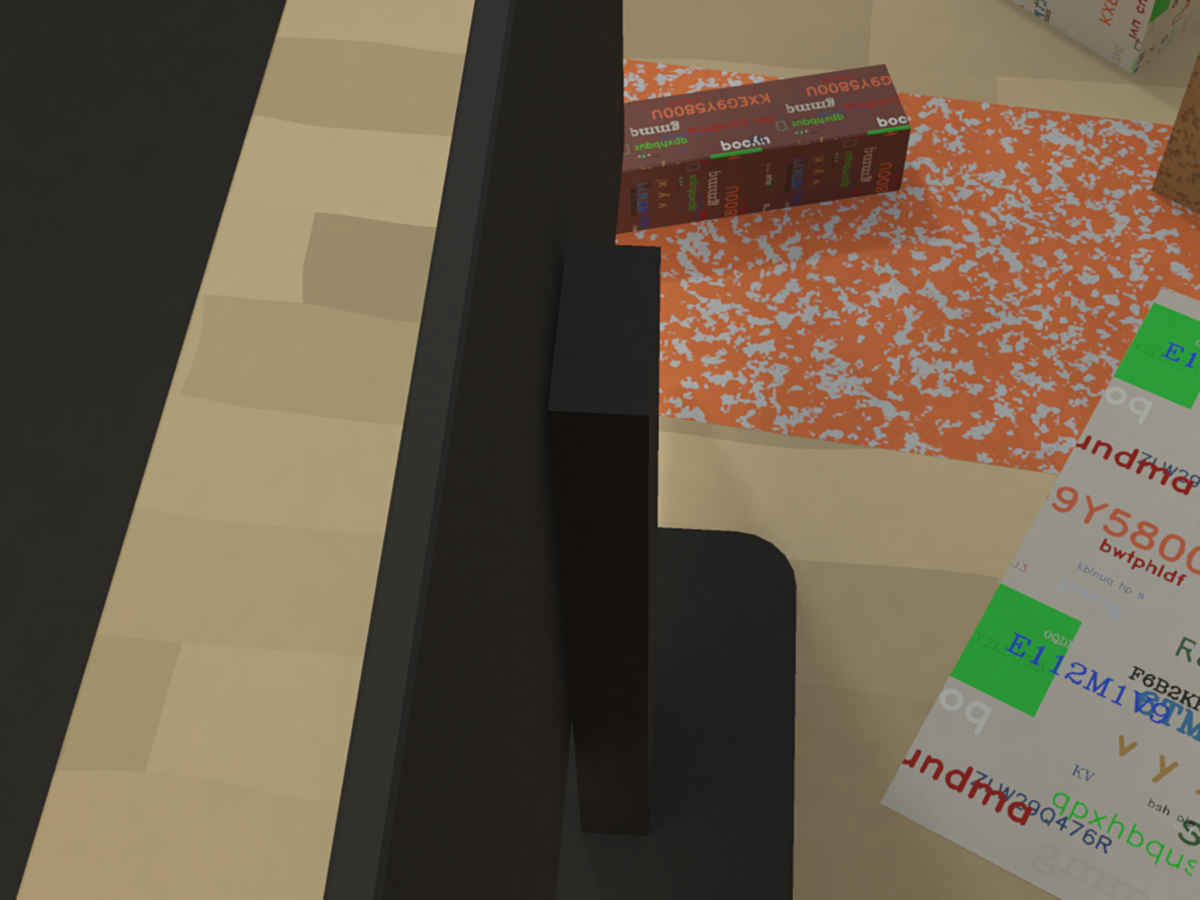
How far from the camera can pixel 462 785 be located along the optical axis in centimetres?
31.4

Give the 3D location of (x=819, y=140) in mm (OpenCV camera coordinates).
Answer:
(102, -143, 807)

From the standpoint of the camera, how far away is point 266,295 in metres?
0.817

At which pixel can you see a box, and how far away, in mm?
[761,147], 804 mm

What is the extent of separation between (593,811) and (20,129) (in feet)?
4.985

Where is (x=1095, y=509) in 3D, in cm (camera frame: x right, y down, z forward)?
(21.0, 2.5, 74.0)

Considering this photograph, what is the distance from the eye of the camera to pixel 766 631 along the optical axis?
2.295 ft

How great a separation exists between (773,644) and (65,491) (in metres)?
1.117

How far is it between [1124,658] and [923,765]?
0.317 feet

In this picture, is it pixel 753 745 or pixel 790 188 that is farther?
pixel 790 188

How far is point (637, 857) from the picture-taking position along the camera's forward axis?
2.122 feet

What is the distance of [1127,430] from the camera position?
763 mm

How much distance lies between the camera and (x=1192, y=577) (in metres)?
0.720

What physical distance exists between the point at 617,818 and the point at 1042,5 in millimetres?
505

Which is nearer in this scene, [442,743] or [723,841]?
[442,743]

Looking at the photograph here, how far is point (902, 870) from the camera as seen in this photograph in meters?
0.652

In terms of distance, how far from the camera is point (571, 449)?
0.444 metres

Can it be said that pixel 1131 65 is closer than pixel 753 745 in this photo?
No
